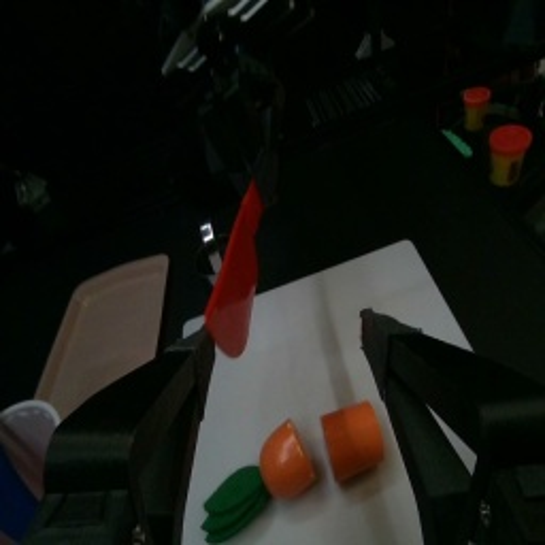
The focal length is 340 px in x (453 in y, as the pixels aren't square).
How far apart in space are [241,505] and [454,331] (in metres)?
0.235

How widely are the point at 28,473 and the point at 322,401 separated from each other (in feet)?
0.814

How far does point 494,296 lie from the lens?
34.0 centimetres

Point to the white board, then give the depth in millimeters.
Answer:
(409, 294), 363 millimeters

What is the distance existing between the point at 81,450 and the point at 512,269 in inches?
16.14

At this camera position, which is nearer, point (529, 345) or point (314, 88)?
point (529, 345)

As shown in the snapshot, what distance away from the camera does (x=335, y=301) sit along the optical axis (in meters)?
0.382

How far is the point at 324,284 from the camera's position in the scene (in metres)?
0.399

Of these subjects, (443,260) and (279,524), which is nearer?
(279,524)

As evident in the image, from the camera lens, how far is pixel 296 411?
12.58 inches

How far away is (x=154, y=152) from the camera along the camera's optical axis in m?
0.653

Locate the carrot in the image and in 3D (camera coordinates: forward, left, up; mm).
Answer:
(296, 454), at (255, -18, -103)

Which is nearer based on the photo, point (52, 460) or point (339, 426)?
point (52, 460)

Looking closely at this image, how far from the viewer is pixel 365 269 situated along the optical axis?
1.303ft

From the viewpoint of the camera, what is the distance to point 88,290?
0.491m

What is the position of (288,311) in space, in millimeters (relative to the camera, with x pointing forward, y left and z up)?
(389, -18, -32)

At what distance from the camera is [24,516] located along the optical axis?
0.242 m

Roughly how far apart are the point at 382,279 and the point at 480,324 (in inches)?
4.03

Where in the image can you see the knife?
[235, 279]

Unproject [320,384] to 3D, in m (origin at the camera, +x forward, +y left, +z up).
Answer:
(0.329, -0.047, -0.081)

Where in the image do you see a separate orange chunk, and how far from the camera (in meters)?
(354, 437), 0.256 meters
